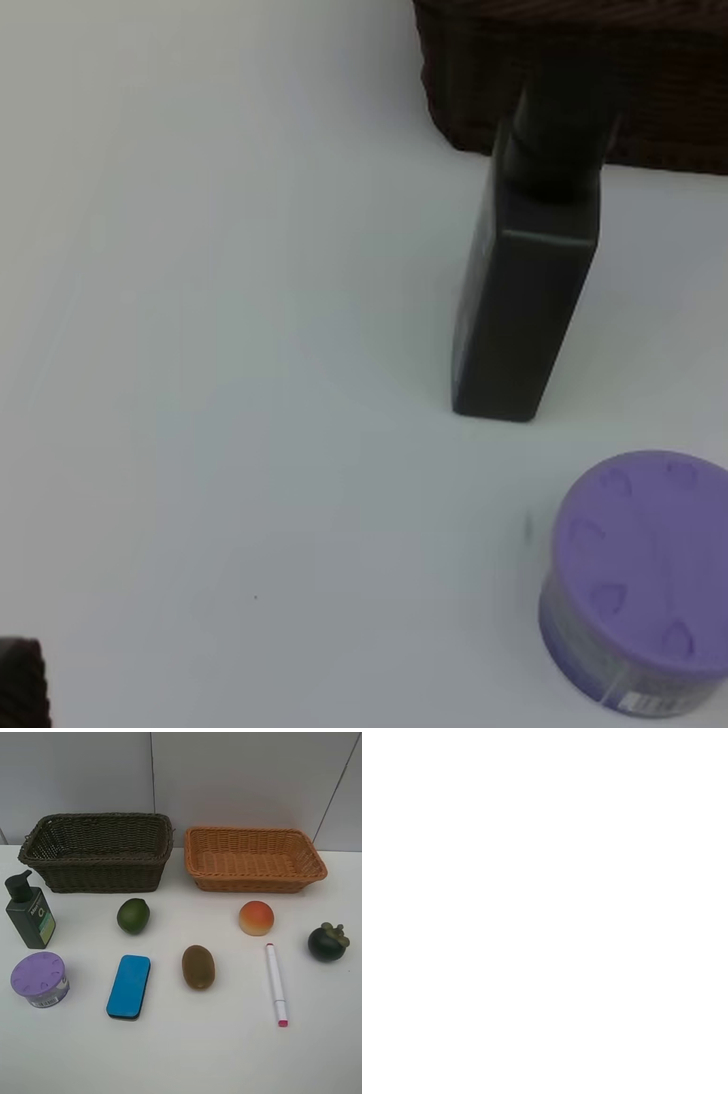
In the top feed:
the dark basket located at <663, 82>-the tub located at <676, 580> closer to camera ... the tub
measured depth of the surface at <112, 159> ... 516 mm
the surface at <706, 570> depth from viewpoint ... 347 mm
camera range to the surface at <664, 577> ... 346 mm
